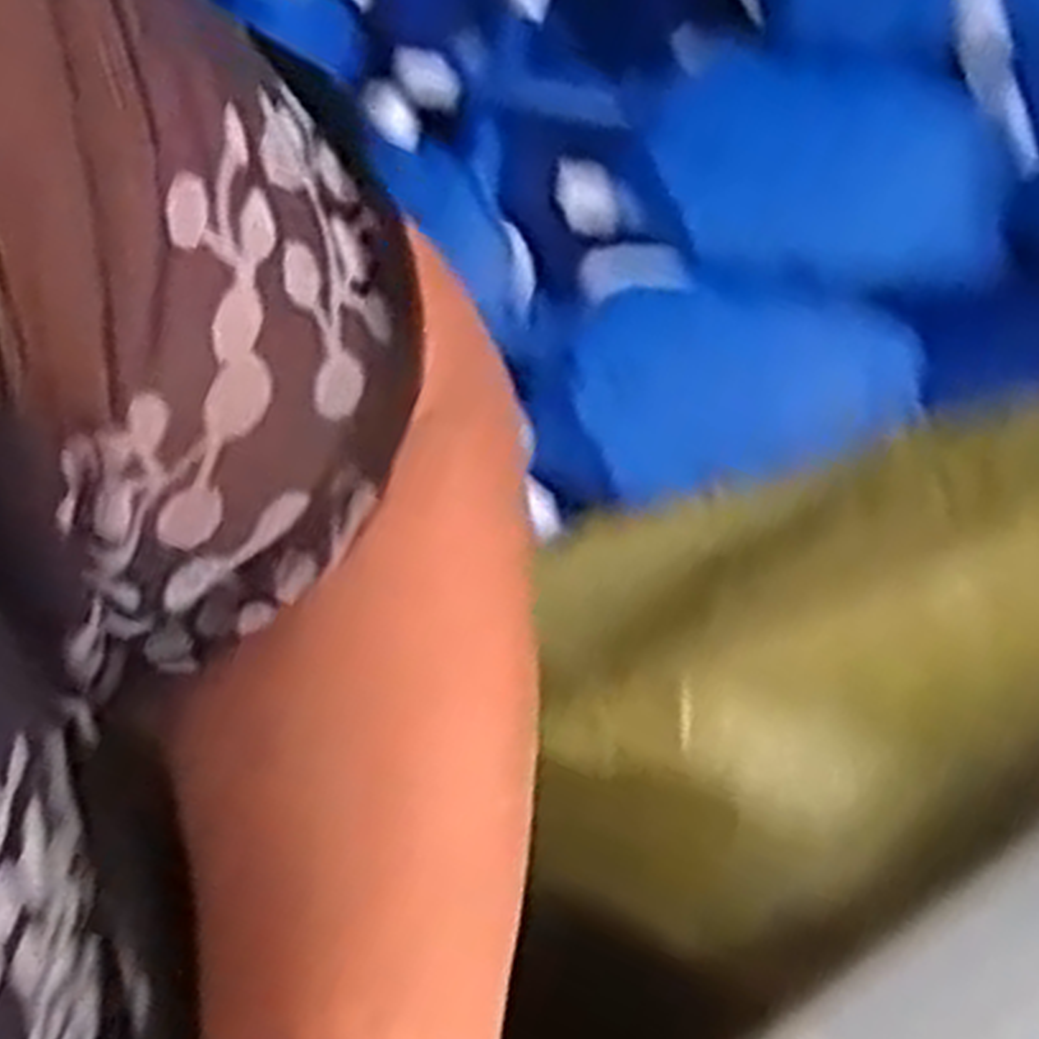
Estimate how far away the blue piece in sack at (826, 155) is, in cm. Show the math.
Edge pixels: (636, 143), (1011, 195)
Real size ≈ 10.4 cm
Apparent size = sqrt((1011 - 636)^2 + (195 - 143)^2) = 379 px
Focal length ≈ 1620 px
Distance from the camera = focal length * real size / apparent size = 1620 * 10.4 / 379 = 44.5 cm
